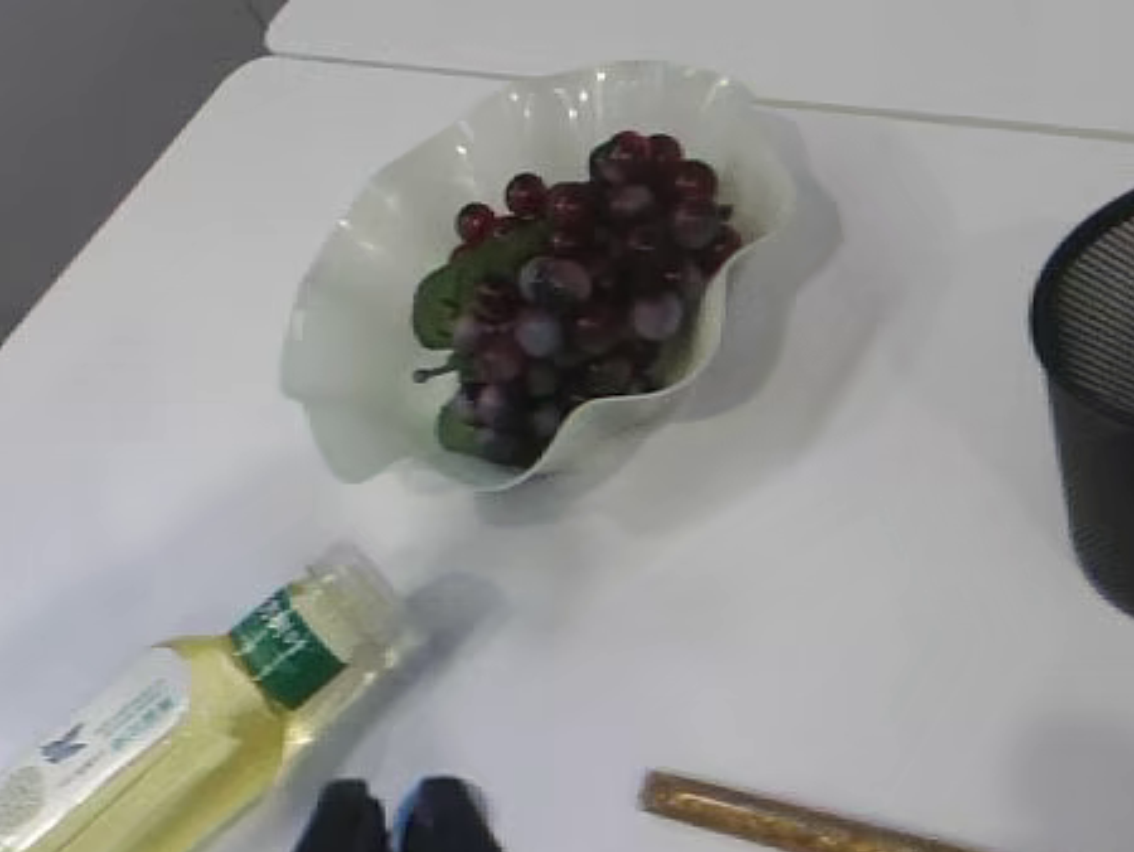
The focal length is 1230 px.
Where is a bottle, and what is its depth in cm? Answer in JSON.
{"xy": [132, 782], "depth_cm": 47.3}
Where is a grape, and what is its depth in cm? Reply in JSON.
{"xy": [525, 195], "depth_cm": 55.4}
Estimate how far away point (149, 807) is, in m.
0.48
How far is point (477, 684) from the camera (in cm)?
47.6
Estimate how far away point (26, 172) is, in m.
1.29
